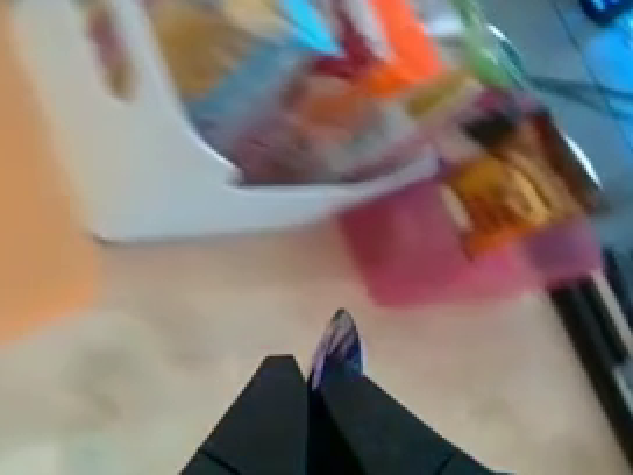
what depth is the spot at (240, 431) at
Give it in cm. No need to be exact.
=> 8
Which one is more distant from the lens: the spot at (508, 234) or the spot at (115, 215)?
=> spot at (508, 234)
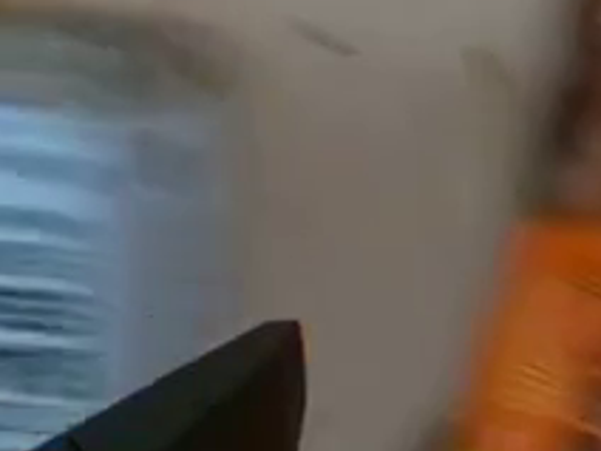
what depth is the spot at (148, 253) at
Give it in cm. No need to be exact.
=> 13
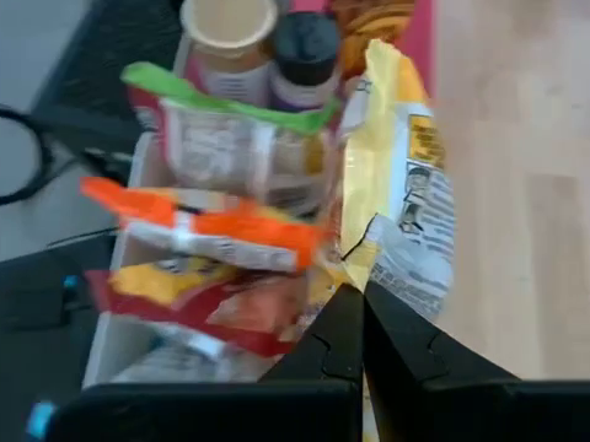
what depth is the spot at (295, 267) at
Give it in cm. No need to be exact.
=> 20
